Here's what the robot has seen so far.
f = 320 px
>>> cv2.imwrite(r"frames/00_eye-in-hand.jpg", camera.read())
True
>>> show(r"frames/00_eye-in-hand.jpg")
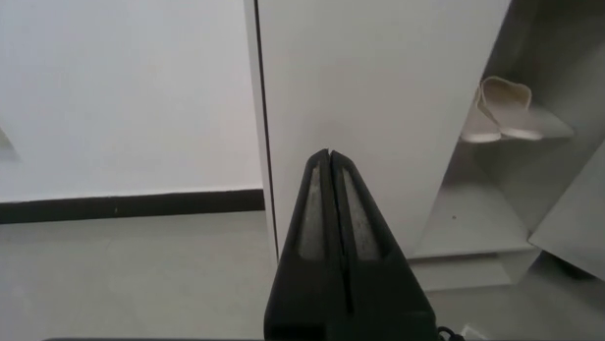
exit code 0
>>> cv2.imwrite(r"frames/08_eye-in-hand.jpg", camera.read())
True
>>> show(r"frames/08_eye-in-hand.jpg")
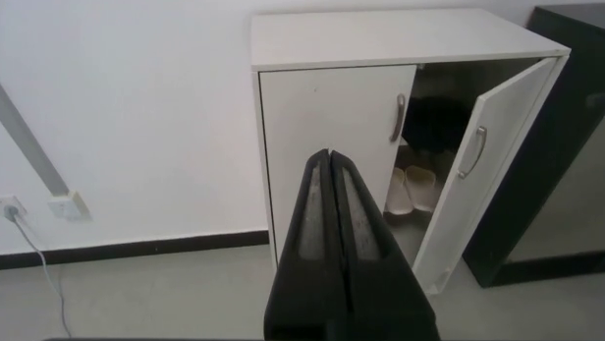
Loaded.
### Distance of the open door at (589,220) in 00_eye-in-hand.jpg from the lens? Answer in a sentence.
As far as I can tell, the open door at (589,220) in 00_eye-in-hand.jpg is 22.3 inches from the camera.

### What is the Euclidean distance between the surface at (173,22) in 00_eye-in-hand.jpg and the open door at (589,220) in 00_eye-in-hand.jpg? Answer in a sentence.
The distance of the surface at (173,22) in 00_eye-in-hand.jpg from the open door at (589,220) in 00_eye-in-hand.jpg is about 32.9 inches.

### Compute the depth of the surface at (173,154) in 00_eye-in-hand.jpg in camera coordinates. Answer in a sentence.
The camera sees the surface at (173,154) in 00_eye-in-hand.jpg at a depth of 31.2 inches.

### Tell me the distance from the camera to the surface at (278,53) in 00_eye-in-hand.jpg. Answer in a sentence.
Seen from the camera, the surface at (278,53) in 00_eye-in-hand.jpg lies at a depth of 13.5 inches.

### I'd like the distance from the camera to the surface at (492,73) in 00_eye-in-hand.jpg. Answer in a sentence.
The distance from the camera to the surface at (492,73) in 00_eye-in-hand.jpg is 28.7 inches.

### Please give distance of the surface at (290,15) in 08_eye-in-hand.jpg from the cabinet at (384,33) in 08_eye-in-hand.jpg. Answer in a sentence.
The vector from the surface at (290,15) in 08_eye-in-hand.jpg to the cabinet at (384,33) in 08_eye-in-hand.jpg has a length of 9.5 inches.

